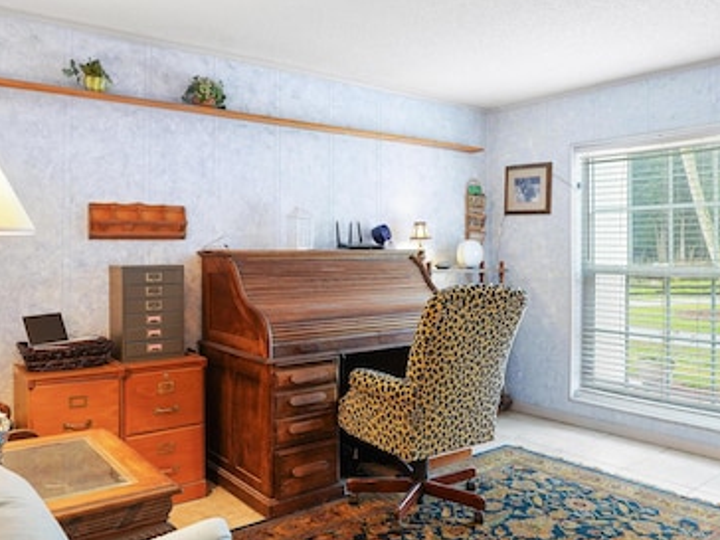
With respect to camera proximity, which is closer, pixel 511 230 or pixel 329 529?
pixel 329 529

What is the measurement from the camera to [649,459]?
385 cm

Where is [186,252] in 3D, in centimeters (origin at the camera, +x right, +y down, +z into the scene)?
(-102, -10, 386)

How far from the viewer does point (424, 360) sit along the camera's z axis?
280 centimetres

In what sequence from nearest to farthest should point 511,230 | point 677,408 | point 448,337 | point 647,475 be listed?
1. point 448,337
2. point 647,475
3. point 677,408
4. point 511,230

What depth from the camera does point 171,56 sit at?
3.84 metres

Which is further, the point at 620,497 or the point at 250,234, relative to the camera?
the point at 250,234

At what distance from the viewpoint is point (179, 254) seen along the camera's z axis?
3.84 metres

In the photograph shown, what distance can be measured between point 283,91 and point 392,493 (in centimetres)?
262

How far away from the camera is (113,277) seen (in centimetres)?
353

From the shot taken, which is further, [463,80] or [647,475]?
[463,80]

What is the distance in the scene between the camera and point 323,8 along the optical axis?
3211 mm

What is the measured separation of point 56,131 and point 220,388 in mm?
1614

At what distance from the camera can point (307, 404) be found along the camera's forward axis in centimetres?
326

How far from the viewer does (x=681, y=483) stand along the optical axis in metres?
3.43

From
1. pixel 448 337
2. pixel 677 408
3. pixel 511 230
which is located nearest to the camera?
pixel 448 337

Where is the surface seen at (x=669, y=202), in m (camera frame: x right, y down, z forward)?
(2.15, -0.47, 4.25)

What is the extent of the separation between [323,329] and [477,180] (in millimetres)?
2555

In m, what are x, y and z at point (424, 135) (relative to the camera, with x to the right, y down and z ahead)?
(0.52, -1.06, 4.99)

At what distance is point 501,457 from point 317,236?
6.24 ft

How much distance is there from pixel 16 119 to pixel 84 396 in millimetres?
1449

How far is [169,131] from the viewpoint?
379 cm

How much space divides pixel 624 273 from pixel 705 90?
1.36 meters
